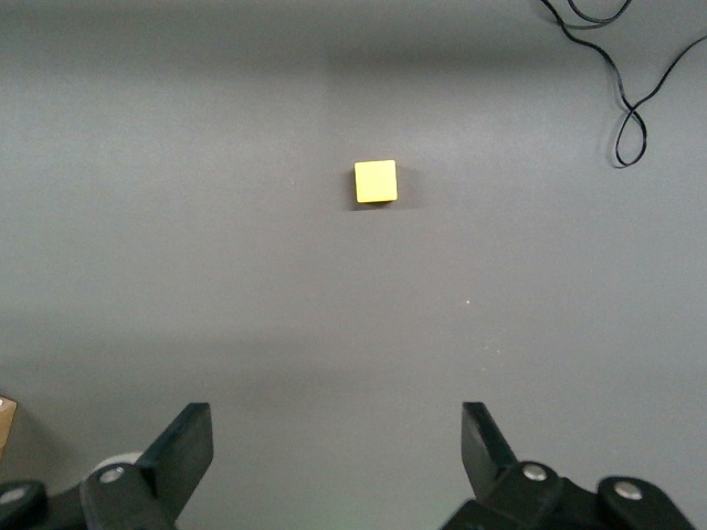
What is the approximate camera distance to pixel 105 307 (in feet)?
2.05

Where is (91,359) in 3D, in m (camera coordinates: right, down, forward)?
(-0.399, 0.139, 0.637)

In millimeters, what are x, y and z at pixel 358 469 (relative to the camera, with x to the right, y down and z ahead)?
(3, 309, 647)

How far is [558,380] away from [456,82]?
0.44 metres

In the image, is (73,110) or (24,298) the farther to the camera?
(24,298)

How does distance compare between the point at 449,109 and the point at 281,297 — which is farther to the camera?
the point at 281,297

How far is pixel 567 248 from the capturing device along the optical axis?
0.59 m

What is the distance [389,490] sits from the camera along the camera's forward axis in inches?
25.58

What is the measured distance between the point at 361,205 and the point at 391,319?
166 millimetres

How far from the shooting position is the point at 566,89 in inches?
21.90

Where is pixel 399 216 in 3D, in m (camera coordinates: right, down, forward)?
(0.059, -0.068, 0.589)

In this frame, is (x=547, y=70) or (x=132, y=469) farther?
(x=547, y=70)

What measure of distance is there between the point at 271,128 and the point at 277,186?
0.254ft

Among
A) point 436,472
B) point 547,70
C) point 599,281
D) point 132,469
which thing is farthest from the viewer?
point 436,472

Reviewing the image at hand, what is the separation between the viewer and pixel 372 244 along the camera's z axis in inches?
23.46

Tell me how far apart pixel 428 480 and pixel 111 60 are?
752 millimetres

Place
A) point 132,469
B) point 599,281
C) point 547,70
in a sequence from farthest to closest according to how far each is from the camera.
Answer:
point 599,281
point 547,70
point 132,469

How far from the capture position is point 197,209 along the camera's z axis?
59.8 centimetres

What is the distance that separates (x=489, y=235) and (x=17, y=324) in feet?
2.31

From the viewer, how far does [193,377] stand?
635 millimetres

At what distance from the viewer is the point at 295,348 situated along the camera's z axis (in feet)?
2.04

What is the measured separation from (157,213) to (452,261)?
420mm

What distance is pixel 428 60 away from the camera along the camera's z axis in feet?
1.83
